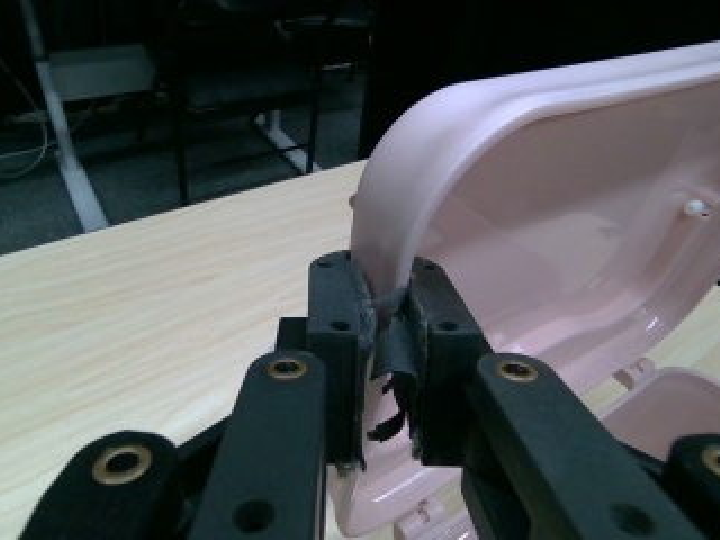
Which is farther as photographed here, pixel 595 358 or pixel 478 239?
pixel 595 358

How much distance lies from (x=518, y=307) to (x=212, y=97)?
1.182 m

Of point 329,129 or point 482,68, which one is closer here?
point 482,68

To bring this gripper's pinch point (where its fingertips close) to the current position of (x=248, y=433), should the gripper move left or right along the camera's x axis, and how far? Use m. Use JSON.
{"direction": "left", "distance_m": 0.016}

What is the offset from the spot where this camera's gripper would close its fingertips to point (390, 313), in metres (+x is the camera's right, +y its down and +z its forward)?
(0.002, 0.002, -0.019)

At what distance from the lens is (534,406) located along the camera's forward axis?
0.210 ft

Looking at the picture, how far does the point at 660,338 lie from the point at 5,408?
0.414m

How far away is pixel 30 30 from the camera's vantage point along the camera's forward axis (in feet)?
4.076

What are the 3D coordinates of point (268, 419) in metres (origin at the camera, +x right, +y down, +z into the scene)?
(-0.011, 0.019, 0.060)

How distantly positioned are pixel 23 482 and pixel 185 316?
0.530ft

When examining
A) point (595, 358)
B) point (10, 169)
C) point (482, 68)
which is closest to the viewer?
point (595, 358)

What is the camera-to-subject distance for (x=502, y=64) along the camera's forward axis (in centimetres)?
130.5

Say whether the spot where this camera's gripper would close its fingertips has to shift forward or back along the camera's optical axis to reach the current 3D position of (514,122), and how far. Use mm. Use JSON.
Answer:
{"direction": "back", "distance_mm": 23}

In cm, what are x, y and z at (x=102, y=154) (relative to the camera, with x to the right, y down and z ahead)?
(-93.4, -42.0, 170.0)

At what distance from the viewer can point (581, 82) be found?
10.5 cm

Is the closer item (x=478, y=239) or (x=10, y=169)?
(x=478, y=239)

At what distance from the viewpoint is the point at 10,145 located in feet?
5.480

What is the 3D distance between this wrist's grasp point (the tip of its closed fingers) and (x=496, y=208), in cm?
6.5

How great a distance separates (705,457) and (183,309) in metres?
0.401

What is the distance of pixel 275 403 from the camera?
6.3 centimetres

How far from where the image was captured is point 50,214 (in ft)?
4.683

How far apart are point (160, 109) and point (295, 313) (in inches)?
72.24

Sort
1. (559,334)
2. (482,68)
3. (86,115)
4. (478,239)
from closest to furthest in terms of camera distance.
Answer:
1. (478,239)
2. (559,334)
3. (482,68)
4. (86,115)

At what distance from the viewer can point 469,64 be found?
1.369 metres

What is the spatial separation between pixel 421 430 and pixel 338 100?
2393 millimetres

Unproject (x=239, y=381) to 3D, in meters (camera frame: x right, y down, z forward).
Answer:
(-0.092, 0.085, 0.365)

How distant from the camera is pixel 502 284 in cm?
19.2
